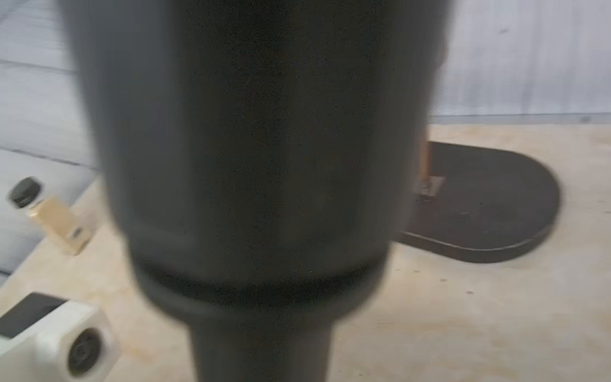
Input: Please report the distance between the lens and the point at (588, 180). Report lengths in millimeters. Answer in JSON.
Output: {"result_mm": 364}
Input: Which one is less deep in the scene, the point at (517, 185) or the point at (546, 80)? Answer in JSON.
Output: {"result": "point at (517, 185)"}
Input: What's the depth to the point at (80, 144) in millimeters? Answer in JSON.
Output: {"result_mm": 632}
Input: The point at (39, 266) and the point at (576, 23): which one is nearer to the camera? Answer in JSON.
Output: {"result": "point at (576, 23)"}
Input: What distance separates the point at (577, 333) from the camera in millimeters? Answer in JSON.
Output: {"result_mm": 273}
